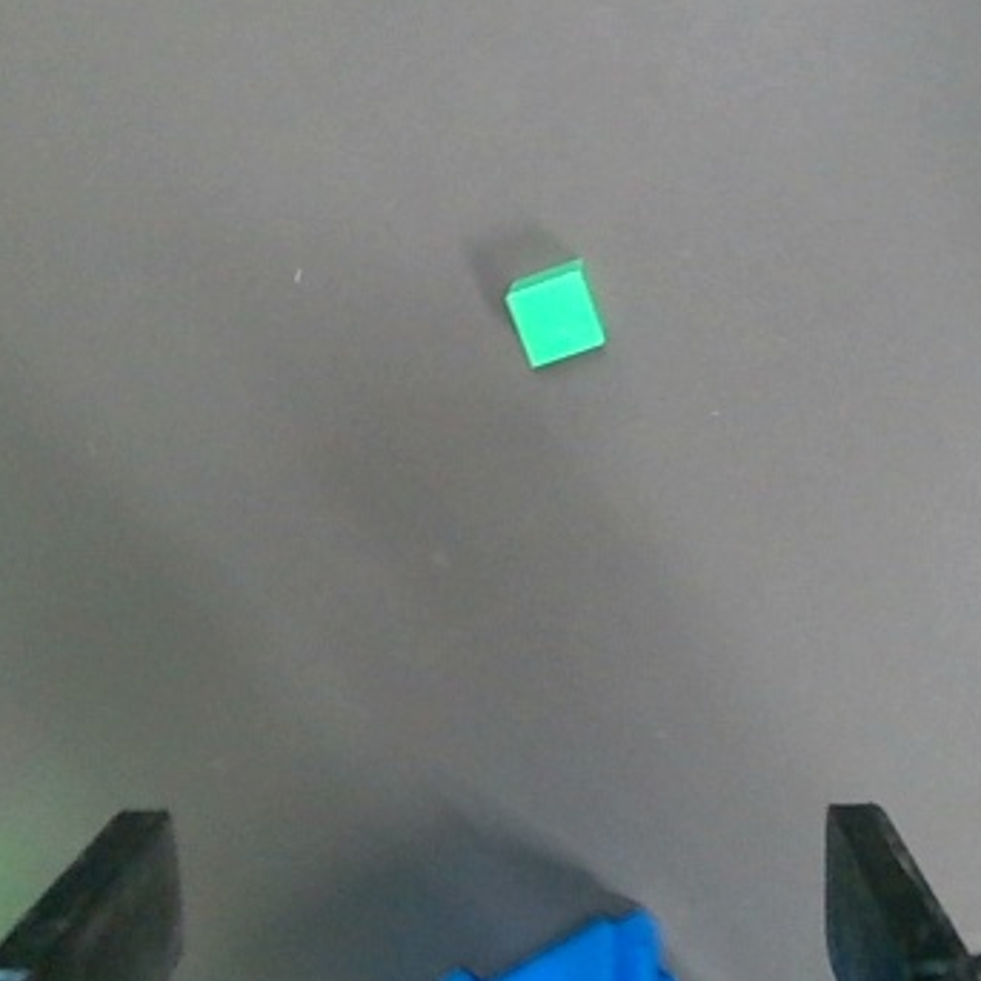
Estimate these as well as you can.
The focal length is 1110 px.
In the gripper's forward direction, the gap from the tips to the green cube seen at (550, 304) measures 367 mm.
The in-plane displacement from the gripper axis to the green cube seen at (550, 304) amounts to 2 mm left and 104 mm up.
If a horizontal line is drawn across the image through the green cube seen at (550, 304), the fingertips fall below it.
